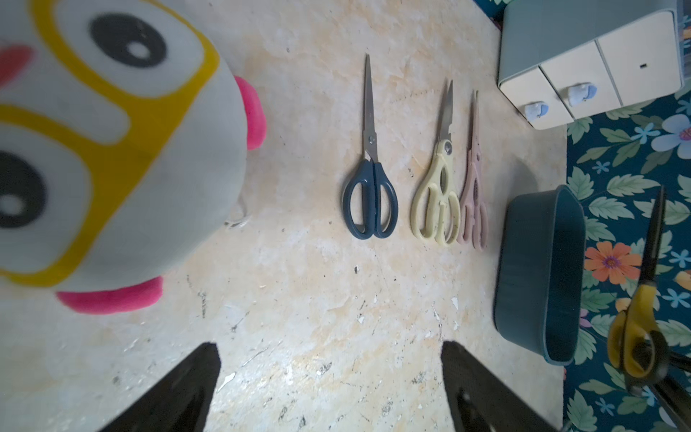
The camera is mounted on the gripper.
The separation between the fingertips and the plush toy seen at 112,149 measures 101 mm.
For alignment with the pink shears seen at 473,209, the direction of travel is right.
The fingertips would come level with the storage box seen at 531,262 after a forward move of 215 mm.
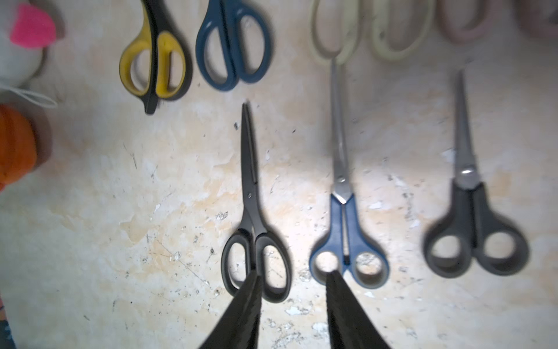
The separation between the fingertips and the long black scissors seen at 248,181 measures 100 mm.
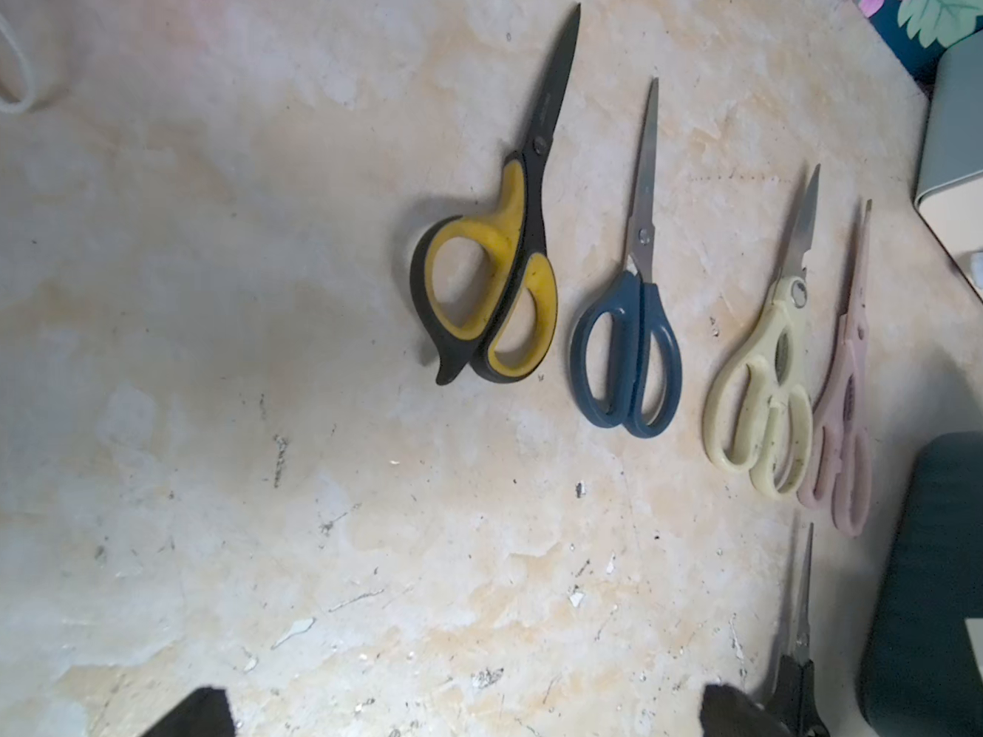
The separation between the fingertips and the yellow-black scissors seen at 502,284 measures 144 mm.
